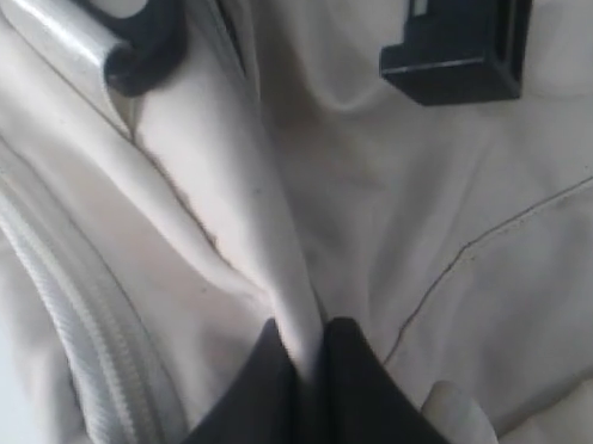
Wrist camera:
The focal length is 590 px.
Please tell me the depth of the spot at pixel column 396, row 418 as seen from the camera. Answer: 8.2 centimetres
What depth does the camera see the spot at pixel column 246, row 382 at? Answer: 9.2 centimetres
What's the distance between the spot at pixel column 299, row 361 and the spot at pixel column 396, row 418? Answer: 2.3 centimetres
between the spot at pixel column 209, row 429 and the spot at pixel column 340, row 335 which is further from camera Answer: the spot at pixel column 340, row 335
